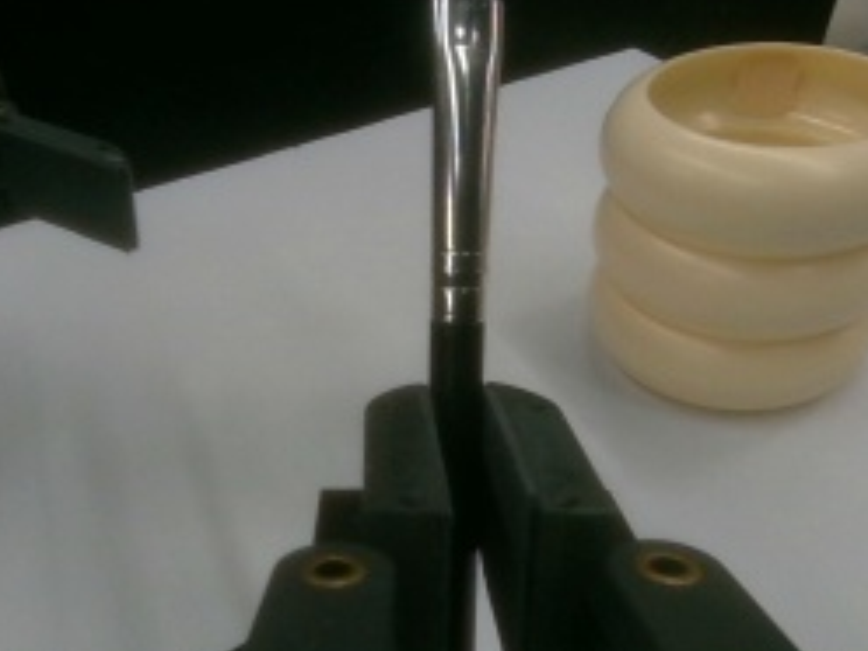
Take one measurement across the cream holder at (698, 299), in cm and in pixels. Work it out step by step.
Real size ≈ 12.8 cm
Edges: (756, 407), (786, 45)
Apparent size = √((786 − 756)² + (407 − 45)²) = 363 px
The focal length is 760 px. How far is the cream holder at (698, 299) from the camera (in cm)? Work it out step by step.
Distance = focal length × real size ÷ apparent size = 760 × 12.8 ÷ 363 = 26.8 cm
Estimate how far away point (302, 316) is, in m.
0.35
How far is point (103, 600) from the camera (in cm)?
24.8
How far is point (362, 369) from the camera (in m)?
0.32
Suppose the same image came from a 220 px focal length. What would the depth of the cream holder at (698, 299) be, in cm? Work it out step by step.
Distance = focal length × real size ÷ apparent size = 220 × 12.8 ÷ 363 = 7.8 cm
